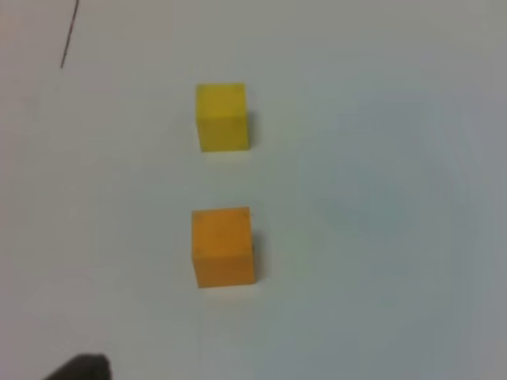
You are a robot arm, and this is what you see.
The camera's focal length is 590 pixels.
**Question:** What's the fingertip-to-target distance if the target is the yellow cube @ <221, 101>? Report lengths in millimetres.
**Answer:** 379

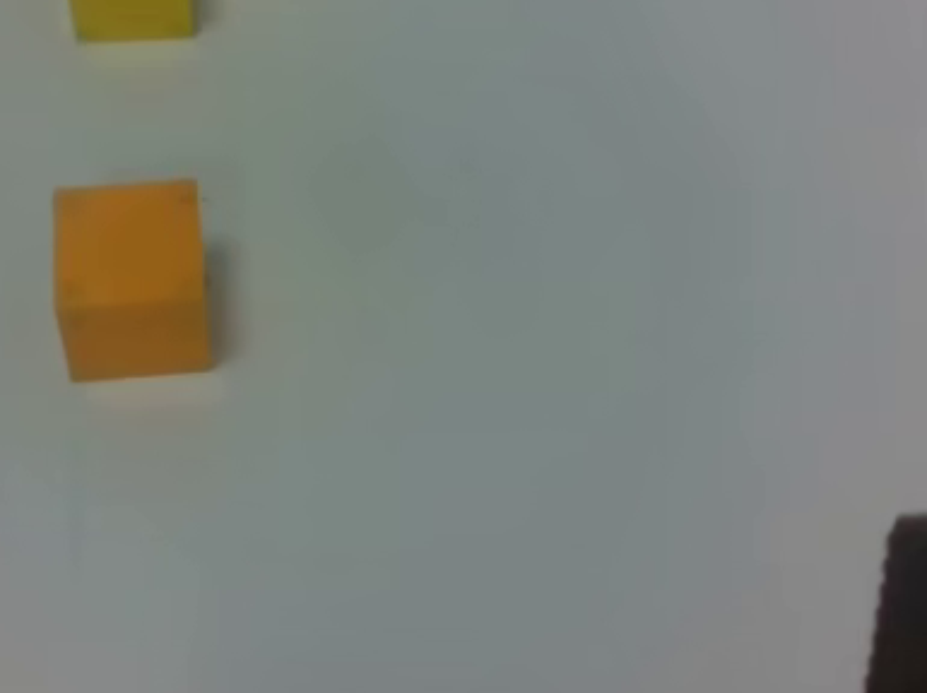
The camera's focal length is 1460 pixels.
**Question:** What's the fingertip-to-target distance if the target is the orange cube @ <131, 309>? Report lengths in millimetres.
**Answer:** 267

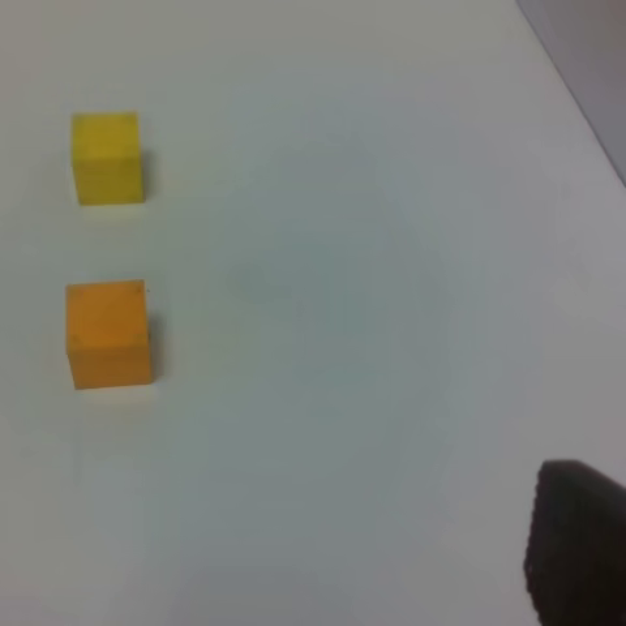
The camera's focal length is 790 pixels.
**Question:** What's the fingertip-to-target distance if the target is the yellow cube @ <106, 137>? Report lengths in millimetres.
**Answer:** 379

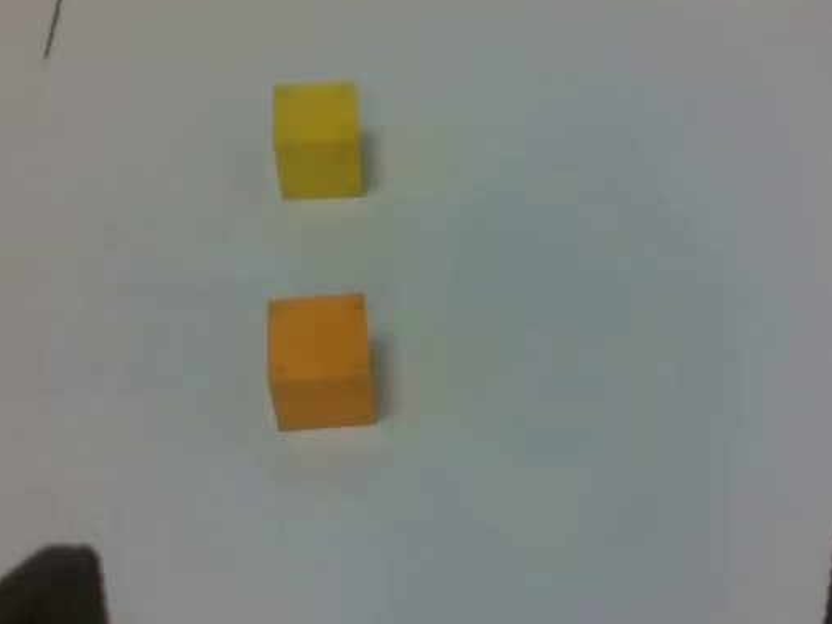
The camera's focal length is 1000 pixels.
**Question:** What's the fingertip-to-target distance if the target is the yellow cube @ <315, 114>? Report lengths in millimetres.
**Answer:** 379

